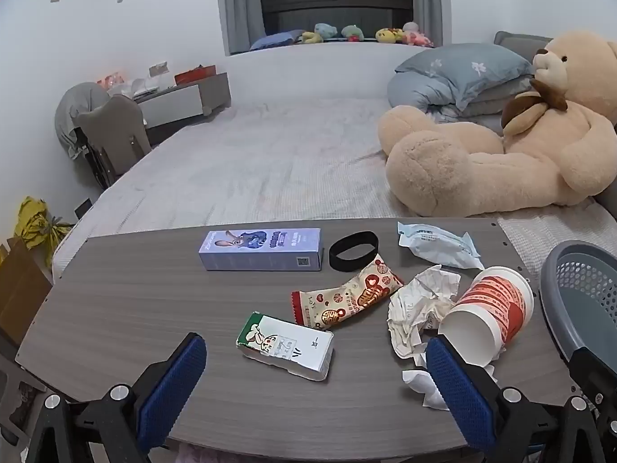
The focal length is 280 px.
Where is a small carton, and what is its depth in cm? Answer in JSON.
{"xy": [287, 348], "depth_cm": 22.4}
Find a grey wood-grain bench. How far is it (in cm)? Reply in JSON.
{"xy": [145, 313], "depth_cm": 29.2}
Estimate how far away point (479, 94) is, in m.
0.826
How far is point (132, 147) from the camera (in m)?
1.145
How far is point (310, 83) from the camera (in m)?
1.503
